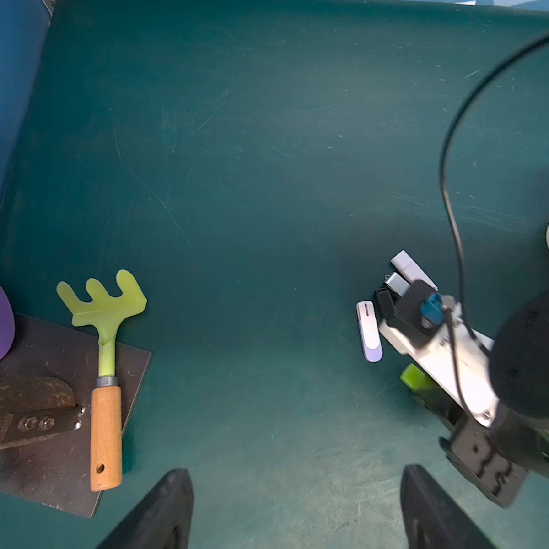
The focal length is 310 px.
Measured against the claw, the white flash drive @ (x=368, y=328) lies right.
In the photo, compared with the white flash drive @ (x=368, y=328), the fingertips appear lower.
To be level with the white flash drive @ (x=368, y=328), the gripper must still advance 19.5 cm.
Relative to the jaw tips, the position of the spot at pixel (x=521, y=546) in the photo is lower.
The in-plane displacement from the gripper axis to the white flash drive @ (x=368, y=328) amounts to 7.0 cm right and 8.8 cm down.
